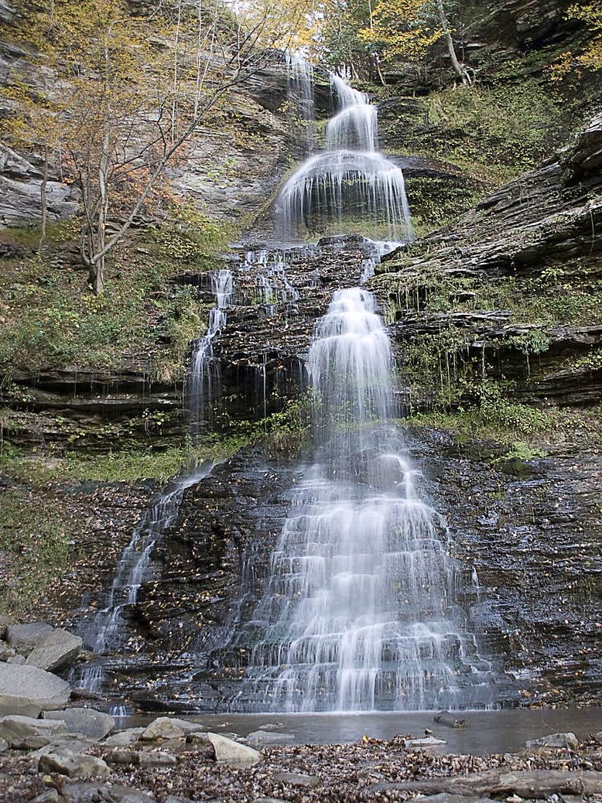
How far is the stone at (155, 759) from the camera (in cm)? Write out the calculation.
Edges: (138, 760), (176, 758)
True size ≈ 27.4 cm
Size in pixels = √((176 - 138)² + (760 - 758)²) = 38 px
Focal length ≈ 610 px
Distance = focal length · true size / size in pixels = 610 · 27.4 / 38 = 439.8 cm
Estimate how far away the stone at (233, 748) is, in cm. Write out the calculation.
Edges: (208, 741), (260, 755)
True size ≈ 40.4 cm
Size in pixels = √((260 - 208)² + (755 - 741)²) = 54 px
Distance = focal length · true size / size in pixels = 610 · 40.4 / 54 = 456.4 cm
